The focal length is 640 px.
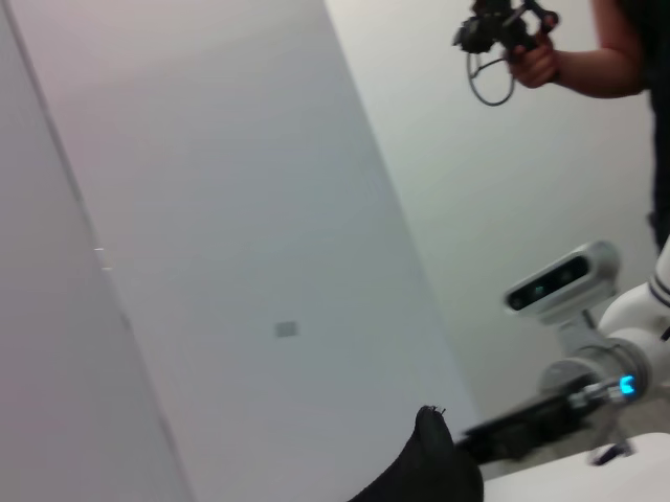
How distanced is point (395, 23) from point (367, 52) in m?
0.13

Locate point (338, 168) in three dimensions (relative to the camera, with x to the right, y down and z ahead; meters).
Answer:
(0.014, -0.116, 0.861)

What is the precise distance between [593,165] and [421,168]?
1.802 feet

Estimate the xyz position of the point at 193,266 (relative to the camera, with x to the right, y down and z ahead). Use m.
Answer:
(-0.184, 0.017, 0.869)

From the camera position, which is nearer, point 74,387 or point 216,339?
point 74,387

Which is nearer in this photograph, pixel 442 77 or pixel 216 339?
pixel 216 339

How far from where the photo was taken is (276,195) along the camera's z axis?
0.86 meters

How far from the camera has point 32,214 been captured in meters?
0.77

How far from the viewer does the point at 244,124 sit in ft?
2.85

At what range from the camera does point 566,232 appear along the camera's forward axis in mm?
2102

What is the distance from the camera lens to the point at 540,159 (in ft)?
6.87

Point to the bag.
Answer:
(429, 472)

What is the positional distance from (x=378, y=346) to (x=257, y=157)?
12.00 inches

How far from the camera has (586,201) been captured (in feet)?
6.86

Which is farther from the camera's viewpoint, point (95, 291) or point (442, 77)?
point (442, 77)

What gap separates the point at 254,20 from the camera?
86.9 cm

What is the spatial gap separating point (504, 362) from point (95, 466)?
5.633 feet

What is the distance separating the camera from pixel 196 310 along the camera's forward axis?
0.87 meters
